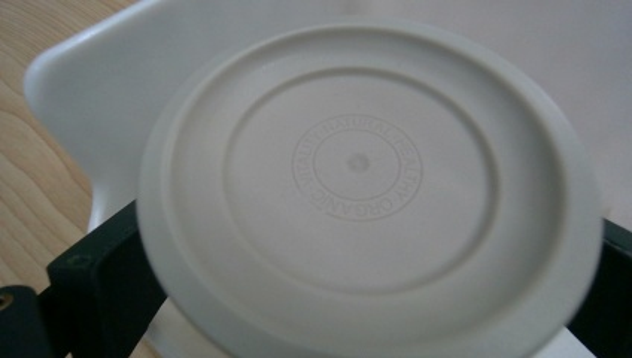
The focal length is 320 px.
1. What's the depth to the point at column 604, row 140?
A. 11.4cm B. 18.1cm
A.
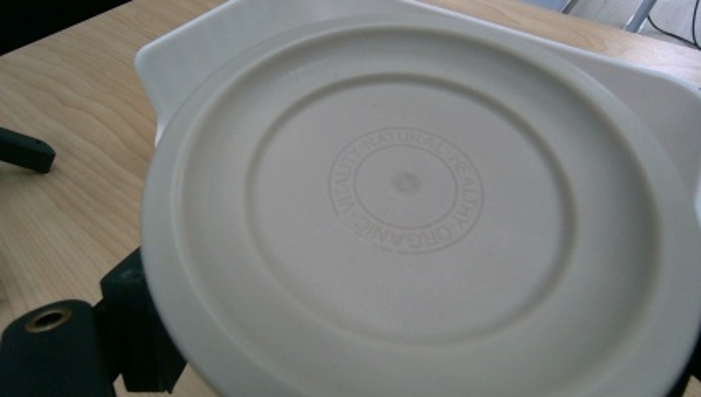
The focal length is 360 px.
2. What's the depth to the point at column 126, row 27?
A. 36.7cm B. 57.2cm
A.
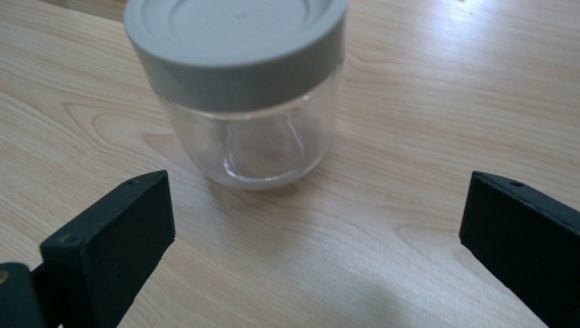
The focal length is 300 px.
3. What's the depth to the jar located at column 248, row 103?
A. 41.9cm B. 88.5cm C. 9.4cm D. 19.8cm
C.
